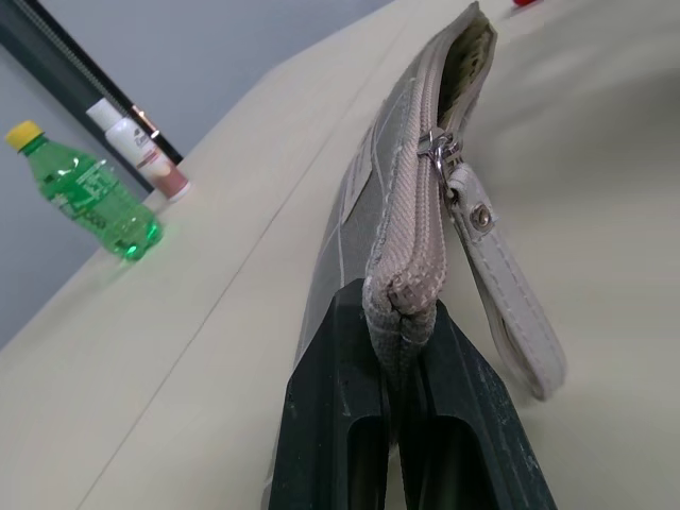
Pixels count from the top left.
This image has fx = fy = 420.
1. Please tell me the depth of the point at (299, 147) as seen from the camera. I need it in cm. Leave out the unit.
43.8
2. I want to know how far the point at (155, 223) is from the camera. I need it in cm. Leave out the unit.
48.4
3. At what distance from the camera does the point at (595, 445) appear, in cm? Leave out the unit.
10.9
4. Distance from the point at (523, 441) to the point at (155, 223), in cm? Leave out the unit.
49.2
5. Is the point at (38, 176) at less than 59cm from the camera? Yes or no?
Yes.
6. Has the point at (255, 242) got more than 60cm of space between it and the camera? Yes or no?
No.
